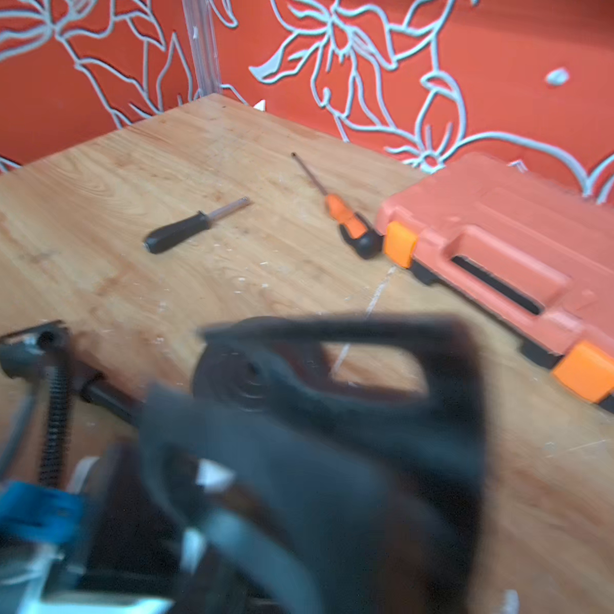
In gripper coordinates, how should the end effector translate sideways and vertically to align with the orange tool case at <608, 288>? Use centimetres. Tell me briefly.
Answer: Go 24.7 centimetres right and 3.3 centimetres down.
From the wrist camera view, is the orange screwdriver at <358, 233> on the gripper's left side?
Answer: Nope
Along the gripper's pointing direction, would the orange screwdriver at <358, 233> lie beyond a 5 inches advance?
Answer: Yep
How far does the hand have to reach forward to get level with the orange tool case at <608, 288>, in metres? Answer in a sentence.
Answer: The orange tool case at <608, 288> lies ahead of the gripper tips, along the gripper axis, by 0.199 metres.
